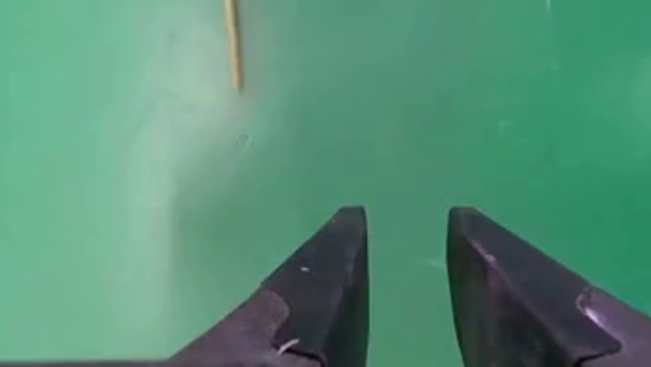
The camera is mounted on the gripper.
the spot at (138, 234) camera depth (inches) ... 10.8
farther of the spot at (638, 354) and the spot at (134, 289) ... spot at (134, 289)
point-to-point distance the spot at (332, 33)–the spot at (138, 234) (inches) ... 4.8
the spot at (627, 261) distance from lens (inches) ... 11.4
